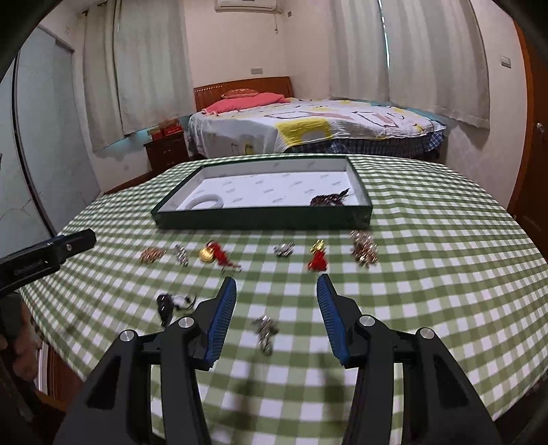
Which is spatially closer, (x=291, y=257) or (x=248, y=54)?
(x=291, y=257)

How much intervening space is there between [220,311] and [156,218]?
277 millimetres

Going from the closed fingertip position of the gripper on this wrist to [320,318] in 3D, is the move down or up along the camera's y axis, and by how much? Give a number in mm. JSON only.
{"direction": "down", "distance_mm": 41}

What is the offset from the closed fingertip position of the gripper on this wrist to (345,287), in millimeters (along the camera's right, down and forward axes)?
(66, 20, 63)

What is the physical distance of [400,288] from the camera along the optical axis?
18.0 centimetres

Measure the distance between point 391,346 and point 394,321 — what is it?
0.120 metres

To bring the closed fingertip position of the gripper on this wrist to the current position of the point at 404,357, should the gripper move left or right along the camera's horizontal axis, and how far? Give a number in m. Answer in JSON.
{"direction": "right", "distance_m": 0.048}

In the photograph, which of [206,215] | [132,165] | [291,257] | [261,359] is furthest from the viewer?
[132,165]

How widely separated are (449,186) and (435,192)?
0.080 meters

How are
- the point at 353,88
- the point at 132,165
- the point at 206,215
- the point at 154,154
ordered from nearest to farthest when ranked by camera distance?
the point at 206,215, the point at 353,88, the point at 154,154, the point at 132,165

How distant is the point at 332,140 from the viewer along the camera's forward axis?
716 mm

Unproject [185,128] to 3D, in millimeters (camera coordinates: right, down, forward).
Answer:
(-1107, -1219, 2155)

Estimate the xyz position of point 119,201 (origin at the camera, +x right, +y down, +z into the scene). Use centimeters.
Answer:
(-43.7, -7.8, 46.2)

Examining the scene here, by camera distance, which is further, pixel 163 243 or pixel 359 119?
pixel 359 119

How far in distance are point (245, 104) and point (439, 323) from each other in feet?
7.606

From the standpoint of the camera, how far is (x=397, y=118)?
3.314 feet

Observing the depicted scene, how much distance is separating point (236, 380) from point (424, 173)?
0.532 meters

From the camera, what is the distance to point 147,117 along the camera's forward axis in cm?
180.8

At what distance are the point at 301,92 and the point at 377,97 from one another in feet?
4.350

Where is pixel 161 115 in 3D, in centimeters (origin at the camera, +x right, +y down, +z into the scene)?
(-132.7, -131.1, 190.0)

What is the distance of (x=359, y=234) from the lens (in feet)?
0.774

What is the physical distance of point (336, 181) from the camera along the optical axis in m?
0.380

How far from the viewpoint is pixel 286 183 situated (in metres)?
0.395

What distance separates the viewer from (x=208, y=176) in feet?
1.538

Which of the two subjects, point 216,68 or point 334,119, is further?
point 216,68

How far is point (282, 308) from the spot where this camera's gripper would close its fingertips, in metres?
0.064

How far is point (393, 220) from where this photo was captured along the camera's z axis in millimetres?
270
